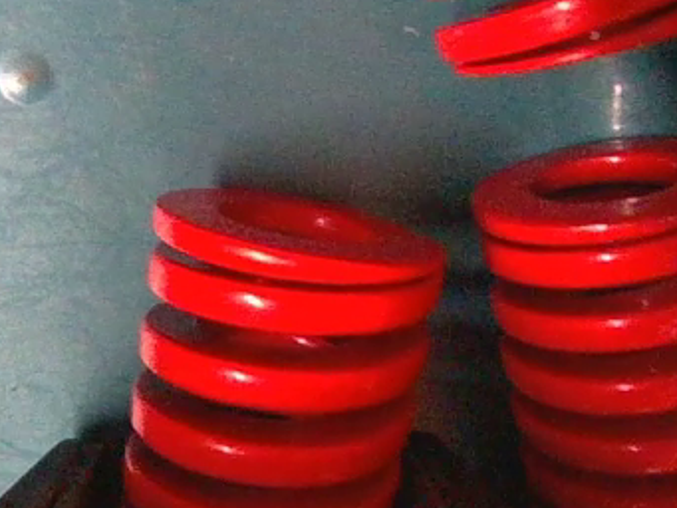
(1) Give me the range from the camera to the glossy red coil spring at pixel (282, 407). (Unit: inches)
Solution: 2.9 inches.
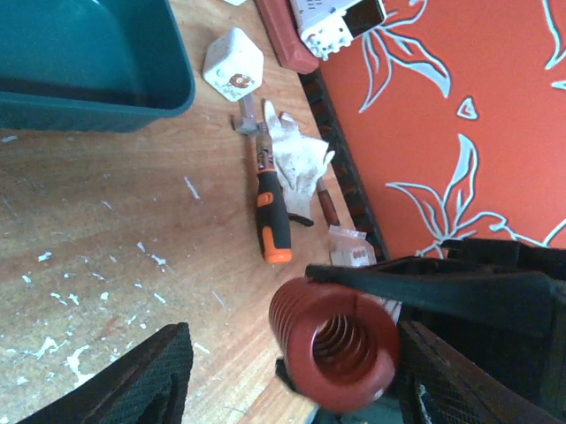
(2) Give me the range from the camera to the spring at pixel (336, 340). (Unit: inches)
Solution: 3.8 inches.
